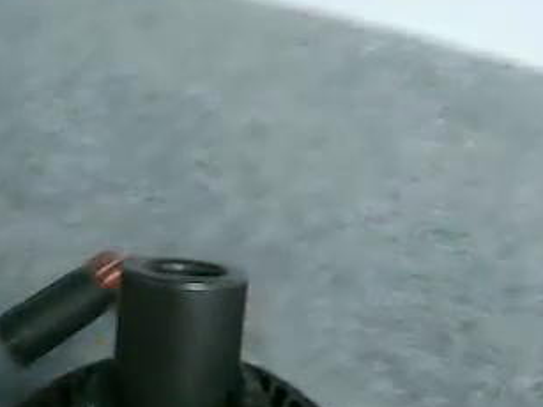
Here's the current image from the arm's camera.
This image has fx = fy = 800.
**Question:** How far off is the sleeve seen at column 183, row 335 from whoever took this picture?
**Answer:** 113 mm.

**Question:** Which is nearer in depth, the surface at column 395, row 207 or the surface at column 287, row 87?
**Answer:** The surface at column 395, row 207.

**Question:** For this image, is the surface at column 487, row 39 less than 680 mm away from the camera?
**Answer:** Yes.

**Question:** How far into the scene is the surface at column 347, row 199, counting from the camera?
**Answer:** 338 mm.

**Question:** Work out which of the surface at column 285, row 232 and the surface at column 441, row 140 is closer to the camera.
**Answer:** The surface at column 285, row 232.

